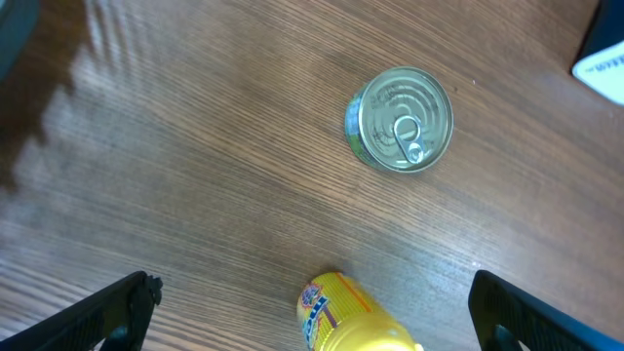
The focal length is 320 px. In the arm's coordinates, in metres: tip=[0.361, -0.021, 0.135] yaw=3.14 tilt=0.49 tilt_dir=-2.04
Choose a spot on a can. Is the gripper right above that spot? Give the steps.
Can: at (402, 119)
Where the gripper would land: (265, 215)
Offset right in the image ≈ 0.095 m
Offset up in the image ≈ 0.072 m
Image right, in the arm's axes = (cos(yaw), sin(yaw)) = (cos(3.14), sin(3.14)) = (-1.000, 0.002)
Image up, in the arm's axes = (-sin(yaw), cos(yaw)) = (-0.002, -1.000)
Move = offset right * image right + offset up * image up = 0.095 * (-1.000, 0.002) + 0.072 * (-0.002, -1.000) = (-0.095, -0.072) m
Goal = tip + move = (0.361, -0.021) + (-0.095, -0.072) = (0.266, -0.093) m
Distance to move = sqrt((-0.095)^2 + (-0.072)^2) = 0.119 m
Lined up (within 0.02 m)? 0.119 >= 0.02, so no
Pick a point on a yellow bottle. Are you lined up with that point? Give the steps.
Yellow bottle: at (347, 317)
Where the gripper would land: (265, 215)
Offset right in the image ≈ 0.042 m
Offset up in the image ≈ -0.051 m
Image right, in the arm's axes = (cos(yaw), sin(yaw)) = (cos(3.14), sin(3.14)) = (-1.000, 0.002)
Image up, in the arm's axes = (-sin(yaw), cos(yaw)) = (-0.002, -1.000)
Move = offset right * image right + offset up * image up = 0.042 * (-1.000, 0.002) + (-0.051) * (-0.002, -1.000) = (-0.042, 0.051) m
Goal = tip + move = (0.361, -0.021) + (-0.042, 0.051) = (0.319, 0.030) m
Distance to move = sqrt((-0.042)^2 + 0.051^2) = 0.066 m
Lined up (within 0.02 m)? 0.066 >= 0.02, so no
